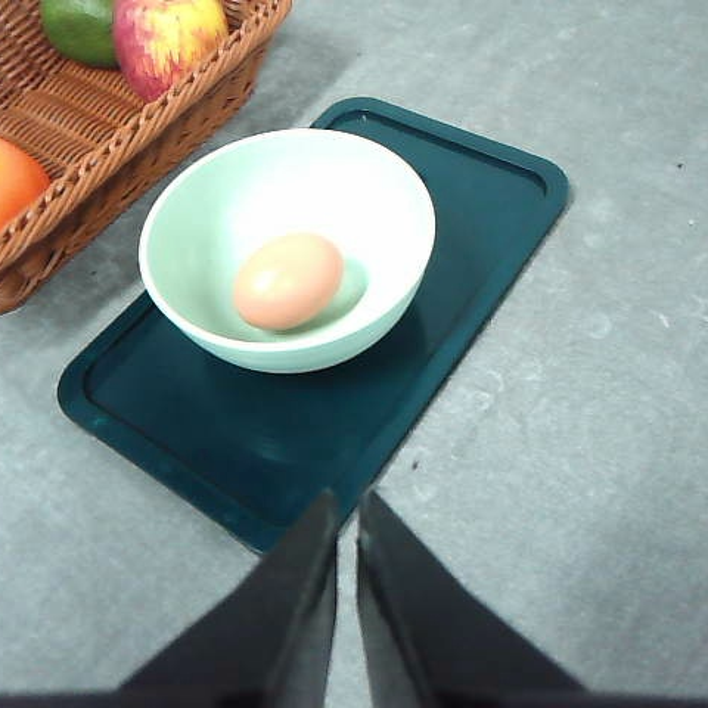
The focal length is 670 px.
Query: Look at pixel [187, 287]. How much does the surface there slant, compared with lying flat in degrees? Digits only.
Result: 65
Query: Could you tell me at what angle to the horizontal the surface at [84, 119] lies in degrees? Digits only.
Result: 1
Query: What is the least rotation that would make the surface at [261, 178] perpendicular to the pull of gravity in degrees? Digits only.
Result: 61
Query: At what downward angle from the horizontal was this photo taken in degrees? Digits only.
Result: 58
